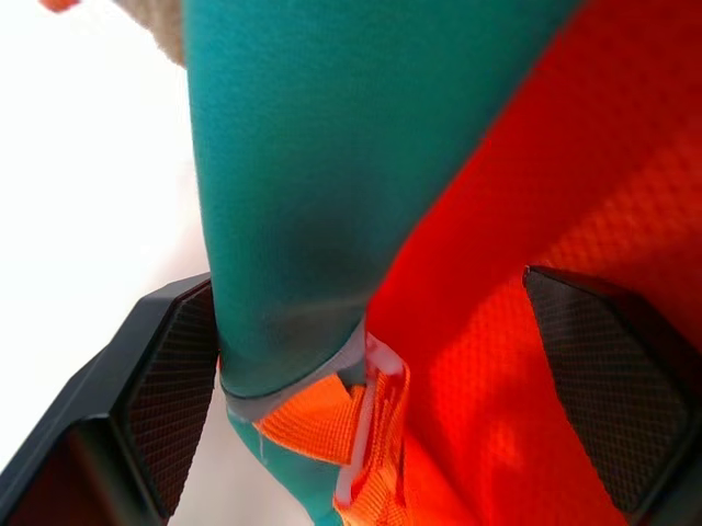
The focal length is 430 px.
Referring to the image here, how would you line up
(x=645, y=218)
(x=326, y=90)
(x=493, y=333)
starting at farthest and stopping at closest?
(x=493, y=333) → (x=645, y=218) → (x=326, y=90)

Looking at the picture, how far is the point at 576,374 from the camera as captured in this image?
3.16 inches

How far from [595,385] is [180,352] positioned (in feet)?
0.231

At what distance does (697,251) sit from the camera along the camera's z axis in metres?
0.071

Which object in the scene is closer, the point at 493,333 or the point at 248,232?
the point at 248,232

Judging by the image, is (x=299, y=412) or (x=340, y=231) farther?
(x=299, y=412)

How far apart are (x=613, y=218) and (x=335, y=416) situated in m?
0.071

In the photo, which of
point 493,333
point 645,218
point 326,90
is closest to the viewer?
point 326,90

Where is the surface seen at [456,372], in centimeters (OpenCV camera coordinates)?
(3.1, 3.0, 12.1)

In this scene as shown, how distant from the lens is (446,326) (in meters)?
0.120

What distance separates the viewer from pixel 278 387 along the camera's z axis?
0.092 meters

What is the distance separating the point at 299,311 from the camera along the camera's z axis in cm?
7.2

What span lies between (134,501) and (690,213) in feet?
0.320

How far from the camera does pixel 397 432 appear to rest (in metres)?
0.117

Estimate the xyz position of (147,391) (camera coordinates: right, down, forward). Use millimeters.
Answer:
(-28, 18, 60)

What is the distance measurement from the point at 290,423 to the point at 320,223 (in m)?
0.054

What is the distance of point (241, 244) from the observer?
6.3 centimetres

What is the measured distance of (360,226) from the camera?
0.201 feet

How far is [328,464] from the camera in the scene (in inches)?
4.19

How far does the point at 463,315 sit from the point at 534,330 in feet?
0.062

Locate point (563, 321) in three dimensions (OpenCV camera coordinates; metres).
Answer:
(0.042, 0.011, 0.084)

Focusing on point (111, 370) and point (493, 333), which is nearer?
point (111, 370)
